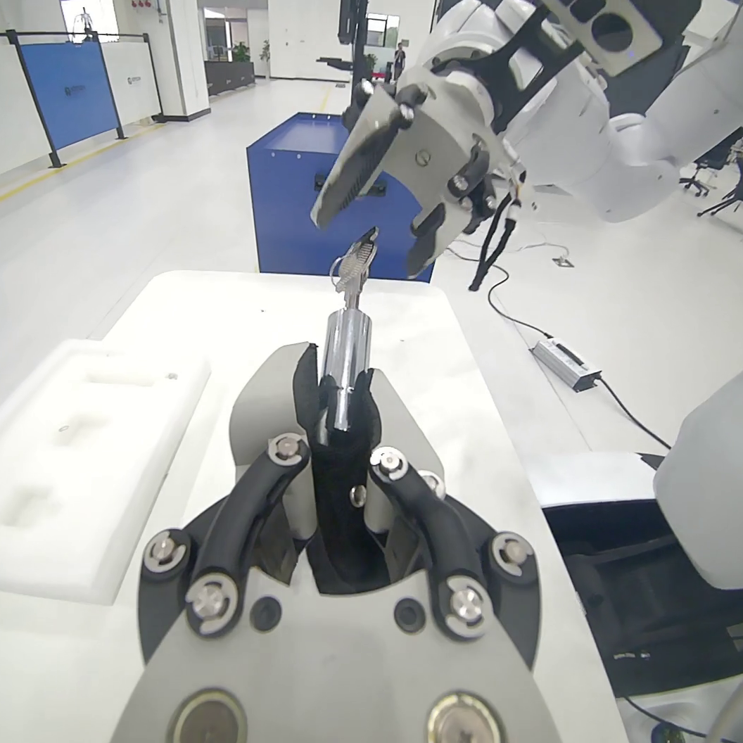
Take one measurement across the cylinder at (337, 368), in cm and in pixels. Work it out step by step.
Physical size: about 1.5 cm
Opposite edges: (323, 367), (362, 370)
Size in the image = sqrt((362 - 323)^2 + (370 - 367)^2) = 39 px
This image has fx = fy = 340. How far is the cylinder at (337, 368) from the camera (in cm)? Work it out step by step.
Distance from the camera = focal length * physical size / size in the image = 340 * 1.5 / 39 = 13.1 cm
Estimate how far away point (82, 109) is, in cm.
350.1
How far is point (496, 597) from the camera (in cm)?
6.5
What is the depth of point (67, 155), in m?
3.633
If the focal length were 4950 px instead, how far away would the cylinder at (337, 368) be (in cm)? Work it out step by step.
Distance from the camera = focal length * physical size / size in the image = 4950 * 1.5 / 39 = 190.4 cm
